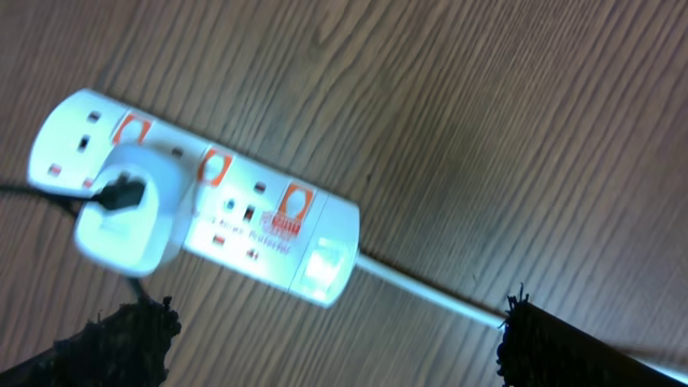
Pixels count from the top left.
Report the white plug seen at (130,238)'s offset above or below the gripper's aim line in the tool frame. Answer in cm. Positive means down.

2.6

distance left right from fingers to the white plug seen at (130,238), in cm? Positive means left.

11.0

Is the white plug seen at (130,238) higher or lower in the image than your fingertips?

higher

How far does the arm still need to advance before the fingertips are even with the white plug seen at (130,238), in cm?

8.2

